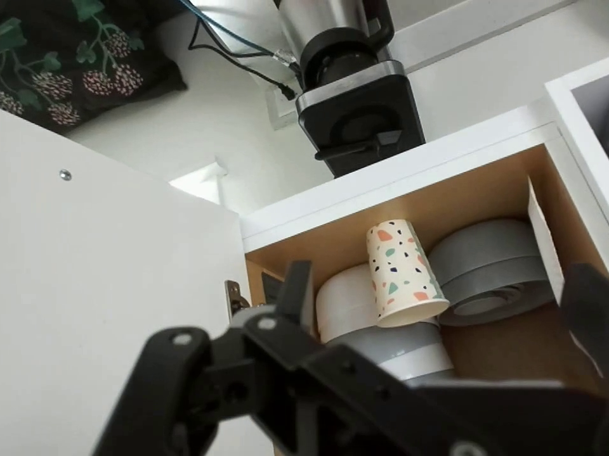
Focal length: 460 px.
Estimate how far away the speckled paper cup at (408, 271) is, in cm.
52.0
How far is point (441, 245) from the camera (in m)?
0.637
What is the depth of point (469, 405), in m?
0.091
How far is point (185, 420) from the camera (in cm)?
8.9
